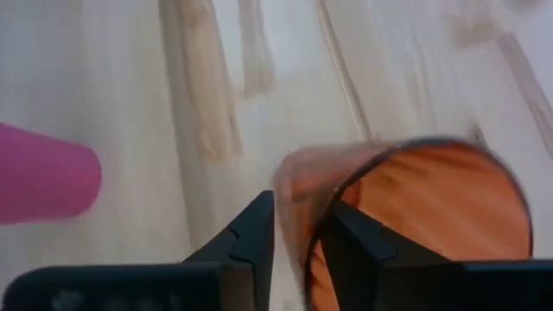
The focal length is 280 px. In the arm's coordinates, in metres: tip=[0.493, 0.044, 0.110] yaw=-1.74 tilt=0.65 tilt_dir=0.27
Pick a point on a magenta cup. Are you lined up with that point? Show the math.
Magenta cup: pixel (50, 169)
Spot straight below the gripper: (334, 210)
Gap right in the picture ≈ -0.174 m
Gap up in the picture ≈ 0.025 m
Picture right, in the arm's axes = (cos(yaw), sin(yaw)) = (cos(-1.74), sin(-1.74)) = (-0.168, -0.986)
Picture up, in the arm's axes = (-sin(yaw), cos(yaw)) = (0.986, -0.168)
Move = gap right × picture right + gap up × picture up = -0.174 × (-0.168, -0.986) + 0.025 × (0.986, -0.168) = (0.054, 0.167) m
Goal = tip + move = (0.493, 0.044) + (0.054, 0.167) = (0.547, 0.211) m
Distance to move = √(0.054² + 0.167²) = 0.176 m
Lined up (within 0.02 m)? 0.176 ≥ 0.02, so no
